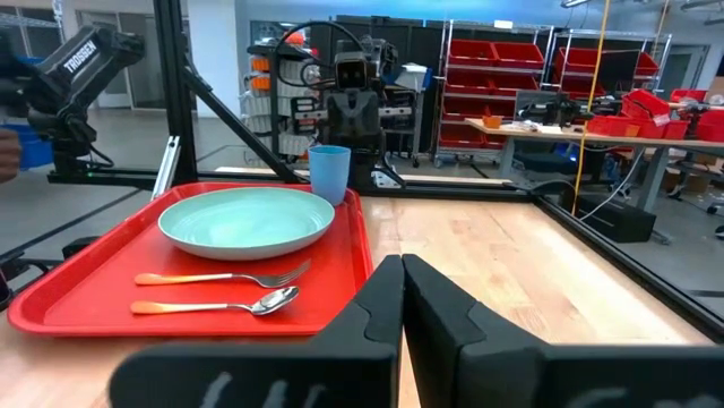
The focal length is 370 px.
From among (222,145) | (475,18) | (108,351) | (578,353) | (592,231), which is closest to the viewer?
(578,353)

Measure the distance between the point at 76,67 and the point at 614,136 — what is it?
8.940 feet

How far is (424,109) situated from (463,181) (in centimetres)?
336.1

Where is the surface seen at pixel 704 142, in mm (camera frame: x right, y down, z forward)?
(2049, -384, 2195)

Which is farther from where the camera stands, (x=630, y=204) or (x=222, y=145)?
(x=222, y=145)

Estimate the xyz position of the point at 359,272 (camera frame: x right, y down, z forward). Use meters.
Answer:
(-0.006, 0.079, 0.439)

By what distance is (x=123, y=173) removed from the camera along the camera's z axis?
29.44 inches

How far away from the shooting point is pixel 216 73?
15.092 ft

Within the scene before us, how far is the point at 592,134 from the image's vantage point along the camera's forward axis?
7.813ft

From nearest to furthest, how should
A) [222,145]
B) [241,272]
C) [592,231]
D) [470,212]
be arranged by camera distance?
[241,272] → [592,231] → [470,212] → [222,145]

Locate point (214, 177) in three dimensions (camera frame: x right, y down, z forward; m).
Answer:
(-0.315, -0.060, 0.773)

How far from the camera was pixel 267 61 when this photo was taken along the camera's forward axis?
7.777 feet

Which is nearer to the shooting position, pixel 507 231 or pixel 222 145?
pixel 507 231

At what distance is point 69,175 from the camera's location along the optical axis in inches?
28.83

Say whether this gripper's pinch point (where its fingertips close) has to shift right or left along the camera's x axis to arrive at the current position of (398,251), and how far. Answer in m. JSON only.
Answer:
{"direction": "right", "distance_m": 0.039}

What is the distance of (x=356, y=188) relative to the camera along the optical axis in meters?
0.728

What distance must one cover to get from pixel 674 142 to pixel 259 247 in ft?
8.758

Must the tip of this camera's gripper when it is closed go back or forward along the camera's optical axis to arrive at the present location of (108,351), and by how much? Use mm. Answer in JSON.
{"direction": "forward", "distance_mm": 205}

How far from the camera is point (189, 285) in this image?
412 mm

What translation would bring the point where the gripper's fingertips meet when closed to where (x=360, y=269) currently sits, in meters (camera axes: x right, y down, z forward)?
(-0.015, 0.057, 0.333)

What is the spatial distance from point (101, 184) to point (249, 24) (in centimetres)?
433.9

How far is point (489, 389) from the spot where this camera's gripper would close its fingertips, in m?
0.062

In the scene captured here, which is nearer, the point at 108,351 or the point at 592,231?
the point at 108,351

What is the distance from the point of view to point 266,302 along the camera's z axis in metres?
0.371

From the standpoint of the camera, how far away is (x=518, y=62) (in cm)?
383.6

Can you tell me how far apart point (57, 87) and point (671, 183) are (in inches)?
179.52

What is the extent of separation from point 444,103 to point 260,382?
414.0 centimetres
